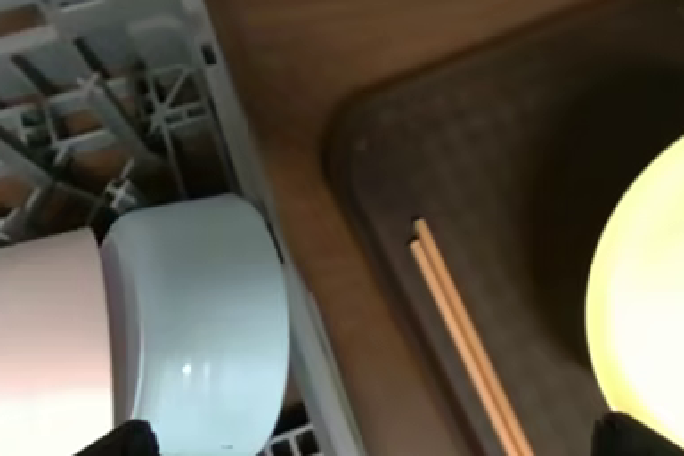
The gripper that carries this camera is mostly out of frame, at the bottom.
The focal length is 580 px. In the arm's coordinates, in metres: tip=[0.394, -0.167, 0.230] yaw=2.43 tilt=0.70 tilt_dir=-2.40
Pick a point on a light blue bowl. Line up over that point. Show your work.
Light blue bowl: at (189, 253)
Going straight down, the gripper lands at: (326, 411)
Offset right in the image ≈ -0.053 m
Offset up in the image ≈ 0.056 m
Image right, in the arm's axes = (cos(yaw), sin(yaw)) = (cos(2.43), sin(2.43)) = (-0.757, 0.653)
Image up, in the arm's axes = (-sin(yaw), cos(yaw)) = (-0.653, -0.757)
Move = offset right · image right + offset up · image up = -0.053 · (-0.757, 0.653) + 0.056 · (-0.653, -0.757) = (0.004, -0.077) m
Target = tip + move = (0.394, -0.167) + (0.004, -0.077) = (0.398, -0.244) m
Length of the move = √(0.004² + (-0.077)²) = 0.077 m
Lined up before the move (within 0.02 m)? 0.077 ≥ 0.02, so no
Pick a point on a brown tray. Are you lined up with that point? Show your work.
Brown tray: at (497, 146)
Going straight down, the gripper lands at: (326, 411)
Offset right in the image ≈ 0.107 m
Offset up in the image ≈ 0.157 m
Image right, in the arm's axes = (cos(yaw), sin(yaw)) = (cos(2.43), sin(2.43)) = (-0.757, 0.653)
Image up, in the arm's axes = (-sin(yaw), cos(yaw)) = (-0.653, -0.757)
Move = offset right · image right + offset up · image up = 0.107 · (-0.757, 0.653) + 0.157 · (-0.653, -0.757) = (-0.184, -0.049) m
Target = tip + move = (0.394, -0.167) + (-0.184, -0.049) = (0.210, -0.216) m
Length of the move = √((-0.184)² + (-0.049)²) = 0.190 m
Lined up (within 0.02 m)? 0.190 ≥ 0.02, so no
